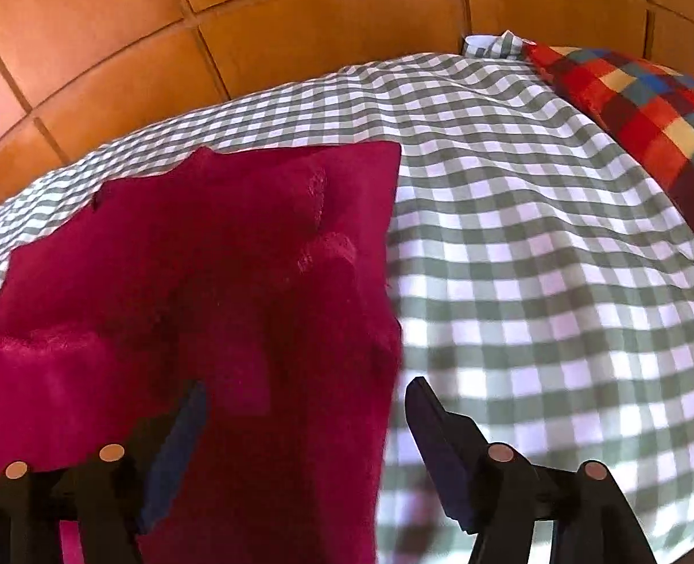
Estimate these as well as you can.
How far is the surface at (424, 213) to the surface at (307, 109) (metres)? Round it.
0.21 metres
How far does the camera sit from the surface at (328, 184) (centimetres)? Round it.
21 centimetres
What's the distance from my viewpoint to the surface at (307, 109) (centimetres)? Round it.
35 centimetres
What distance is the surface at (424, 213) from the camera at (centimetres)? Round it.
23 centimetres
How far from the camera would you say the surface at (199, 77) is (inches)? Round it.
18 inches
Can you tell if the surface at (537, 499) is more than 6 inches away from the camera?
No
